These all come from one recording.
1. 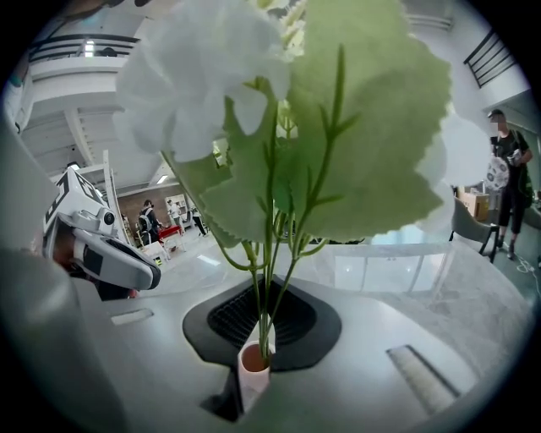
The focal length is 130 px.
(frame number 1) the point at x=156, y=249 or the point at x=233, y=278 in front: The point at x=233, y=278.
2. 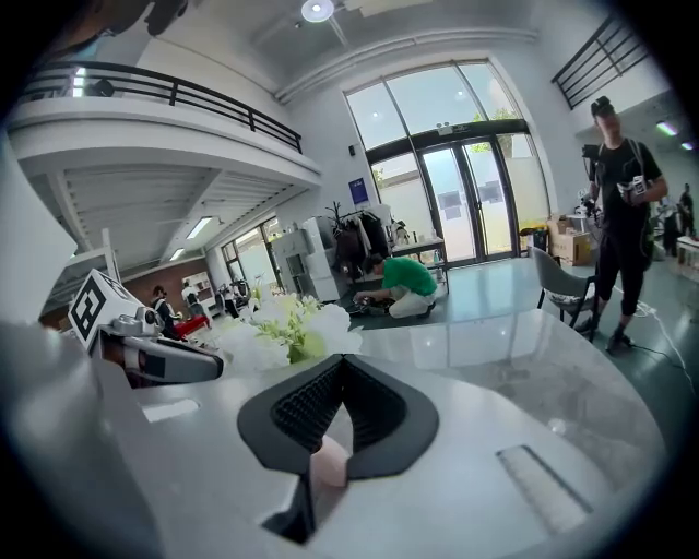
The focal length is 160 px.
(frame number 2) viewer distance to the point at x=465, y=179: 2393 millimeters.
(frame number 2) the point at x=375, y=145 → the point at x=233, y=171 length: 2633 millimeters.
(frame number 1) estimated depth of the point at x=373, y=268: 280 millimeters.
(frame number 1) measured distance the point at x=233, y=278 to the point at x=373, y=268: 418 millimeters.
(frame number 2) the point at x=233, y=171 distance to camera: 2021 millimeters.
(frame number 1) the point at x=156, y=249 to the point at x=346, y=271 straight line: 2280 millimeters.
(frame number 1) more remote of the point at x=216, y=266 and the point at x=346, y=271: The point at x=216, y=266.
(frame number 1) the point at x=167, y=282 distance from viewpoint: 390 millimeters.
